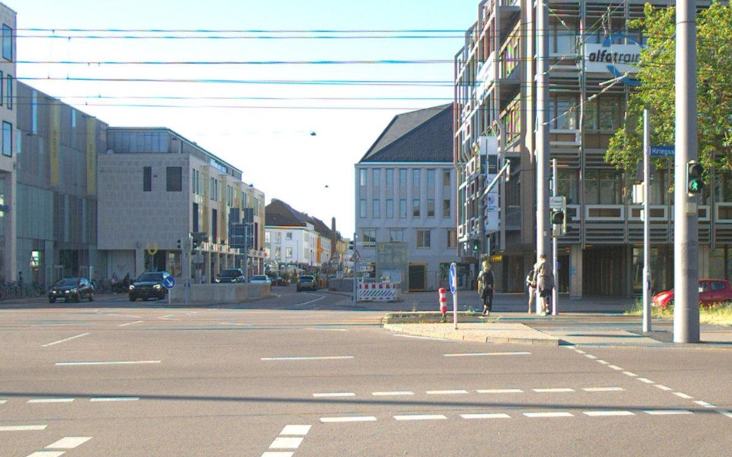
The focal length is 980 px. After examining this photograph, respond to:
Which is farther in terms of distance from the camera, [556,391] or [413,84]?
[413,84]

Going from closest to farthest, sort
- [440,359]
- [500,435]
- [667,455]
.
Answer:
[667,455], [500,435], [440,359]

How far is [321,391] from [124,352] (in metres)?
6.04

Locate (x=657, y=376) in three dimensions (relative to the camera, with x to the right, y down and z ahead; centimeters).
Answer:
(396, 192, 1303)

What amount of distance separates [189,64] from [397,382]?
16.1 meters

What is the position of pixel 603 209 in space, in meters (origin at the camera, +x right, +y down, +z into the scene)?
(13.59, -1.07, 55.32)

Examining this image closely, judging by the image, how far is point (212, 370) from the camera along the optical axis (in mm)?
13888

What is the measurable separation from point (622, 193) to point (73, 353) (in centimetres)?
4379

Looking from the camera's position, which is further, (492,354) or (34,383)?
(492,354)

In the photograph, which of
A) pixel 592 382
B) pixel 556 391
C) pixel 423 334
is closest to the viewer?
pixel 556 391

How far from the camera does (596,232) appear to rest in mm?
55158

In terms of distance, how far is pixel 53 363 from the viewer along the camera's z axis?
14978 mm

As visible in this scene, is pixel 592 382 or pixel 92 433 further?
pixel 592 382

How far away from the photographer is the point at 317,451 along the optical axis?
8036 mm

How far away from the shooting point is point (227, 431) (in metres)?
9.15

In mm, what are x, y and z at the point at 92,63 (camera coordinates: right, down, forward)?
(-7109, -4097, 26440)

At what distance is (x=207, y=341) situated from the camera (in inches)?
734

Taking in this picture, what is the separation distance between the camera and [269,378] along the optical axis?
12.9 metres

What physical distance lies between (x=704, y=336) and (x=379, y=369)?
8.02m

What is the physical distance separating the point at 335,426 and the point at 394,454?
1542 millimetres

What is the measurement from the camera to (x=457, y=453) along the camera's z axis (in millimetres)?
7924

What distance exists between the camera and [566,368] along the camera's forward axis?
14032mm

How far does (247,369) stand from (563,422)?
5732 mm
